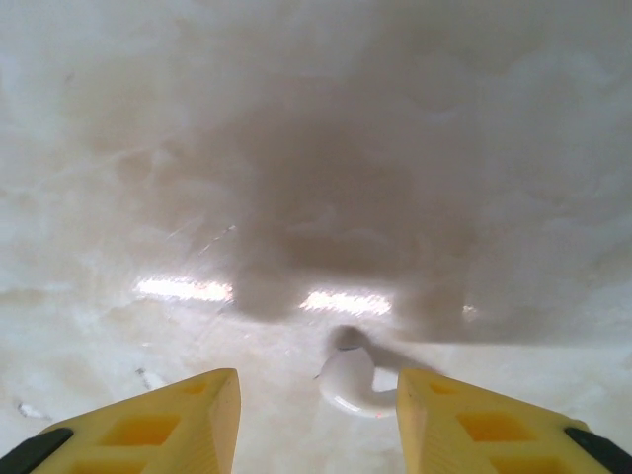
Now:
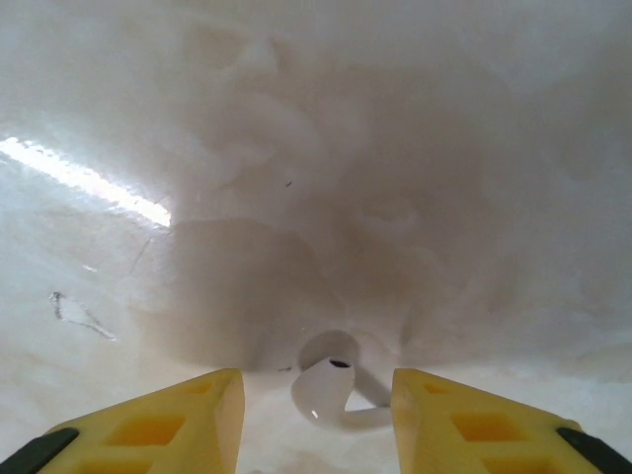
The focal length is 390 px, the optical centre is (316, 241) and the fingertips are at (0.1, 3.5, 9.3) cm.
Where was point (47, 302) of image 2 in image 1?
[137, 378]
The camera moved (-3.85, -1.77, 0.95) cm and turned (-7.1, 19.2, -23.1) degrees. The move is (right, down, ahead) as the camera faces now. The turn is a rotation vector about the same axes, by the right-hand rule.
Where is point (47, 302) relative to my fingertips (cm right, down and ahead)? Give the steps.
Same point in image 1: (137, 378)
Lens distortion: small
Corrected for the turn = (137, 378) rotated by (7.1, -19.2, 23.1) degrees = (-91, 226)
Shift in x = -91 − 47 = -138 px
Pixels from centre = -91 − 316 = -407 px
Depth = (focal length × move right − pixels from centre × move ahead) ÷ shift = (390 × (-3.85) − (-407) × 0.95) ÷ (-138) = (-1501.5 − (-386.65)) ÷ (-138) = -1114.85 ÷ (-138) = 8.1 cm
Right of the camera = (x − centre x) × depth ÷ focal length = (47 − 316) × 8.1 ÷ 390 = -5.6 cm
Down from the camera = (y − centre y) × depth ÷ focal length = (302 − 241) × 8.1 ÷ 390 = 1.3 cm
Offset = (right, down, depth) − fingertips = (-5.6, 1.3, 8.1) − (0.1, 3.5, 9.3) = (-5.7, -2.2, -1.2) cm
Would closing now pinch that exact spot? no
